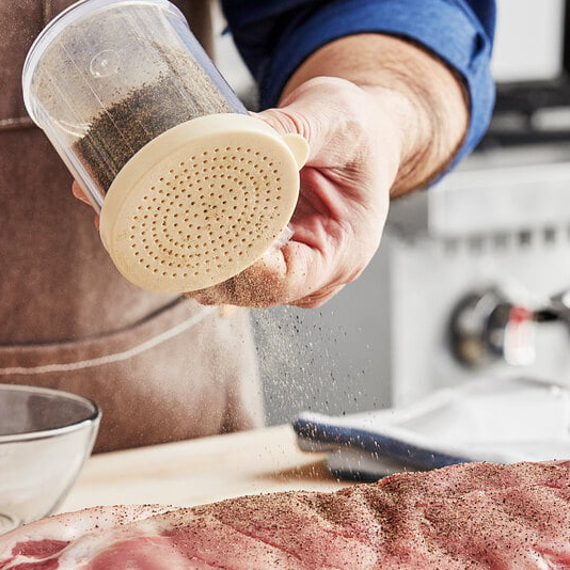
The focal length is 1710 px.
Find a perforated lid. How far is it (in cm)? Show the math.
Location: (201, 203)
Opposite edges: (113, 260), (301, 137)
Apparent size = sqrt((301 - 113)**2 + (260 - 137)**2) = 225 px
True size ~ 8.2 cm
Depth = focal length * true size / apparent size = 1710 * 8.2 / 225 = 62.3 cm
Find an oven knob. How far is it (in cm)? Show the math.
Location: (491, 330)
Opposite edges: (449, 320), (534, 341)
Apparent size = sqrt((534 - 449)**2 + (341 - 320)**2) = 88 px
True size ~ 5.9 cm
Depth = focal length * true size / apparent size = 1710 * 5.9 / 88 = 114.6 cm
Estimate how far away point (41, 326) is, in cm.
87.0
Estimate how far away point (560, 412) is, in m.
0.860
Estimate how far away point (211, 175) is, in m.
0.615
